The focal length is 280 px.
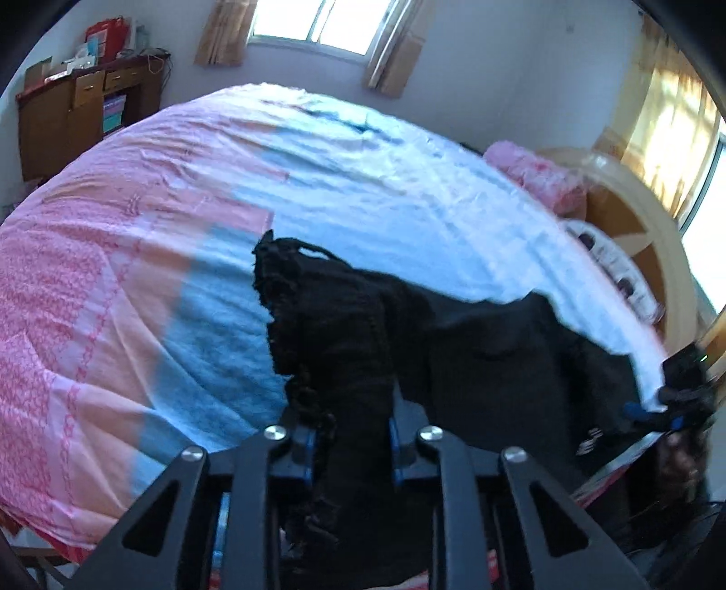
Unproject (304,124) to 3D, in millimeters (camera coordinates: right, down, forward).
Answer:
(-103, -377, 466)

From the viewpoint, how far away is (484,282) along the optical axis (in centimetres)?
29.7

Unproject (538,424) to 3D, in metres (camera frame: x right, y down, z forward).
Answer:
(0.155, 0.097, 0.183)

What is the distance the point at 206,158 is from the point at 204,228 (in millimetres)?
132

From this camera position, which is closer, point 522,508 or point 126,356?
point 522,508

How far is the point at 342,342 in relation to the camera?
0.360 feet

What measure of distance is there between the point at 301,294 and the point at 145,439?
0.351ft

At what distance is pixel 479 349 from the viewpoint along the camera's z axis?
0.204 meters

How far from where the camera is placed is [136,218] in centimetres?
16.2

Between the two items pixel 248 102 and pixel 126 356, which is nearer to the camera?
pixel 126 356

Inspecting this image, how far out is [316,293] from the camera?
0.118 metres

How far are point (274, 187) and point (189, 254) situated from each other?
0.461ft

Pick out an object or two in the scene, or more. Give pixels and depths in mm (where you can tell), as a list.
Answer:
- pink pillow (540, 177): 1052 mm
- wooden cabinet (77, 114)

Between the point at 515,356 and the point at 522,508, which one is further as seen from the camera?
the point at 515,356

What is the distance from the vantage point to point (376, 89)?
1.556 m

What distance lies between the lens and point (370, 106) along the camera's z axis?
1.750 metres

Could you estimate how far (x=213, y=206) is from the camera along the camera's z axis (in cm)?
20.9

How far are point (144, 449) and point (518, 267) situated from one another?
0.476 meters
